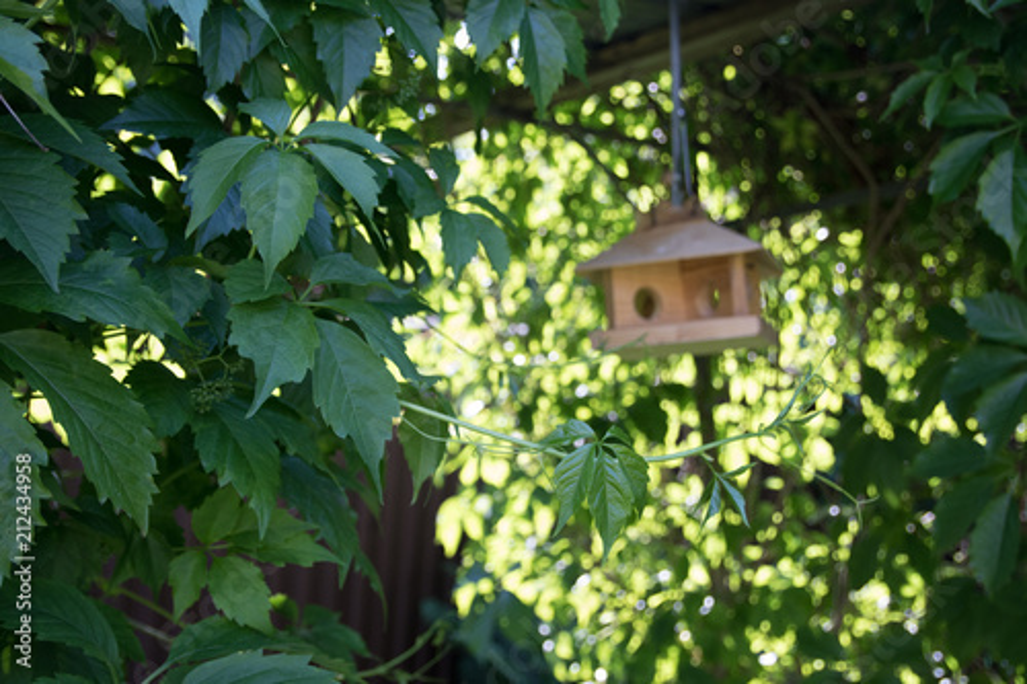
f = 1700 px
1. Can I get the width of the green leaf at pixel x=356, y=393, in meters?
0.06 m
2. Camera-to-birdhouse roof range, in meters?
1.76 m
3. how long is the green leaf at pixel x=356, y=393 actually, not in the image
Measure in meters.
0.12 m
